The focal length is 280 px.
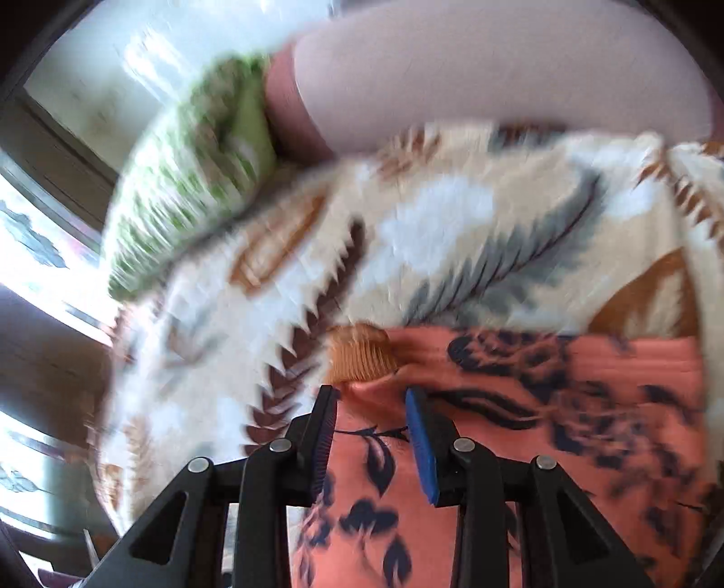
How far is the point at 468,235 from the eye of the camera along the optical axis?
0.664 ft

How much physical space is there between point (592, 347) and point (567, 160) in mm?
195

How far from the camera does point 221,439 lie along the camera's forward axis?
0.228 m

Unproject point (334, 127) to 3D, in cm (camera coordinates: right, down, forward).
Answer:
(-4.3, -26.0, 31.3)

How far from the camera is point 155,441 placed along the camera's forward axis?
0.886 ft

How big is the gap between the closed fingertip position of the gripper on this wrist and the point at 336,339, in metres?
0.040

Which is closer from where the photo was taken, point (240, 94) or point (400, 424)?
point (400, 424)

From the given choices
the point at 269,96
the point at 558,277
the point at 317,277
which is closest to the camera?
the point at 558,277

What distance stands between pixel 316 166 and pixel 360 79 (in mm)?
151

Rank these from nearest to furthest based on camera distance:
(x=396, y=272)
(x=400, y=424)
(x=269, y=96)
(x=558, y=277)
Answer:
(x=400, y=424) < (x=558, y=277) < (x=396, y=272) < (x=269, y=96)

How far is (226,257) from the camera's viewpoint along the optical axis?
1.124 feet

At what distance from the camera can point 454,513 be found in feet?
0.327

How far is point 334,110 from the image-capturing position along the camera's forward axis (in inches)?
11.53

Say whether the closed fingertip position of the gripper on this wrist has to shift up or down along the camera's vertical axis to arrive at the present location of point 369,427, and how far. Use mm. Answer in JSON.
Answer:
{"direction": "down", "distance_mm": 22}

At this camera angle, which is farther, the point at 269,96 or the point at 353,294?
the point at 269,96

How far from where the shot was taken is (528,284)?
16.7cm

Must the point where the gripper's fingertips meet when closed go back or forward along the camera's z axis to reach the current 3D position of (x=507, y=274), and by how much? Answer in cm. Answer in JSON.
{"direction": "forward", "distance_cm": 4.7}

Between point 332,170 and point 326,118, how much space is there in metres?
0.080

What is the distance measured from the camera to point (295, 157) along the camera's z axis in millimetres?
378

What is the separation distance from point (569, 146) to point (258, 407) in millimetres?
405

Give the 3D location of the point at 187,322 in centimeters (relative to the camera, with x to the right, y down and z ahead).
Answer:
(-25.2, 0.6, 33.3)

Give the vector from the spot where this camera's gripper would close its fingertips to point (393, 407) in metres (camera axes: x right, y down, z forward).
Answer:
(0.013, 0.010, 0.010)

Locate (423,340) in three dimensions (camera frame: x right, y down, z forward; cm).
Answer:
(3.1, 1.2, 15.0)

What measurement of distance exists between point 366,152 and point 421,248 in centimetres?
20.0

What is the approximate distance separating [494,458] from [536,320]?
0.121m

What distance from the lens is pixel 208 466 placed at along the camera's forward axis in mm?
65

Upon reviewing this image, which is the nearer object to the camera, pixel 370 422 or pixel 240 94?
pixel 370 422
